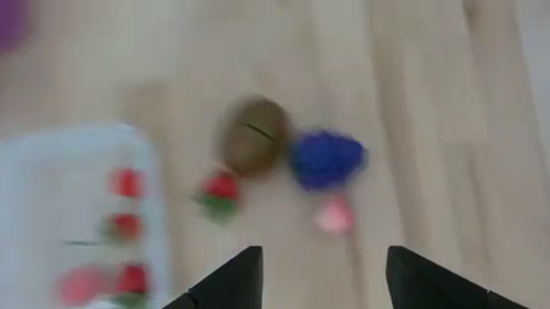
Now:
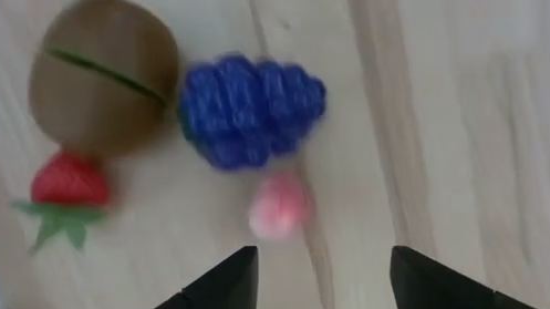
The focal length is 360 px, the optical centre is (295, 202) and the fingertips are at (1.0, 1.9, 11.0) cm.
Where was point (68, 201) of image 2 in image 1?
[221, 194]
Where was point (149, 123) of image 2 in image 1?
[269, 161]
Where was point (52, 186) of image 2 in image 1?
[218, 186]
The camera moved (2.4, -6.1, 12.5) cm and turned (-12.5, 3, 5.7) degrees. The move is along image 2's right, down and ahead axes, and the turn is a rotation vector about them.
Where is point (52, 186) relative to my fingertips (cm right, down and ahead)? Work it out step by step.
Match in image 1: (218, 186)
Lens distortion: small
With the camera's turn undone = (218, 186) rotated by (12.5, -3, -5.7) degrees = (190, 114)
Parallax in x = 190 - 52 = 138 px
Pixels from centre = 190 - 295 = -105 px
Depth = (focal length × move right - pixels from centre × move ahead) / parallax = (360 × 2.4 - (-105) × 12.5) / 138 = (864 - (-1312.5)) / 138 = 2176.5 / 138 = 15.8 cm
Right of the camera = (x - centre x) × depth / focal length = (52 - 295) × 15.8 / 360 = -10.7 cm
Down from the camera = (y - centre y) × depth / focal length = (186 - 202) × 15.8 / 360 = -0.7 cm
From the fingertips = (right, down, depth) - fingertips = (-10.7, -0.7, 15.8) - (1.0, 1.9, 11.0) = (-11.7, -2.6, 4.8) cm
Would the fingertips close on that exact spot? no
